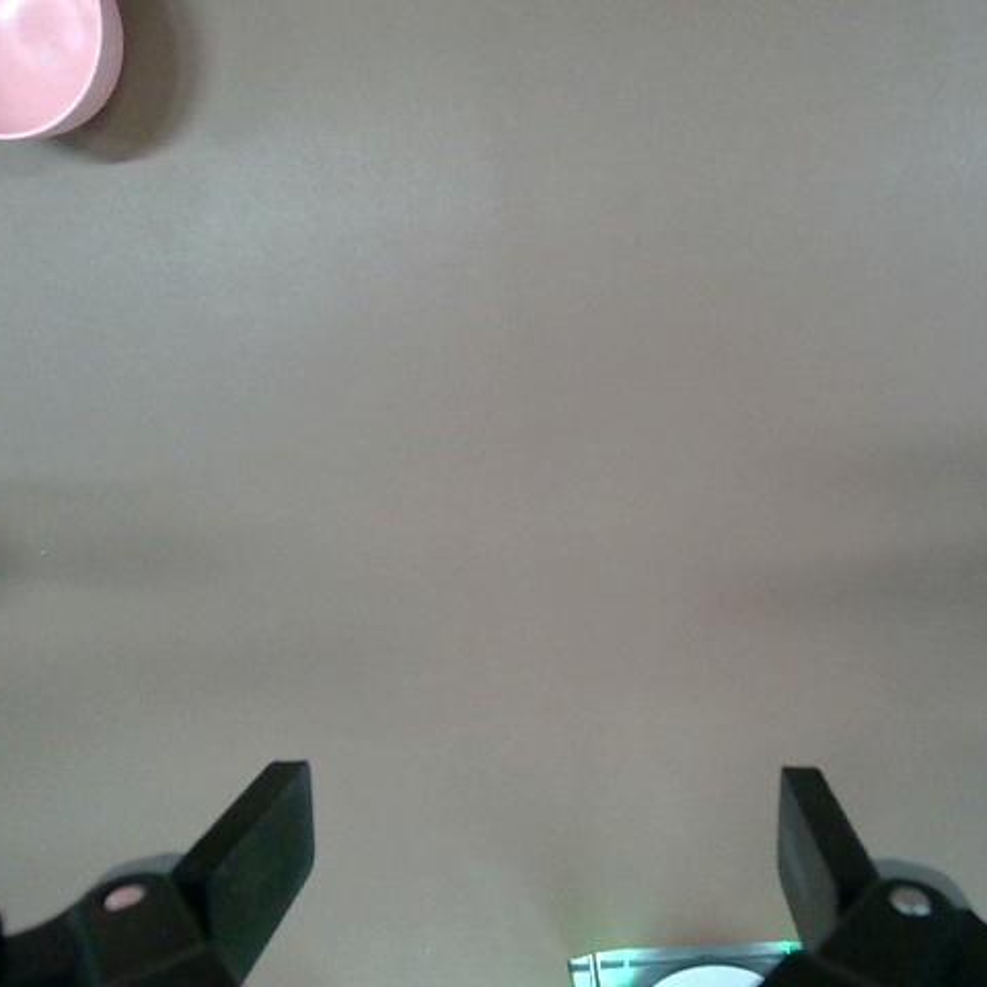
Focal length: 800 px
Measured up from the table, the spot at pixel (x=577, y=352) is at 0.0 cm.
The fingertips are 39.1 cm off the table.
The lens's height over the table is 53.3 cm.
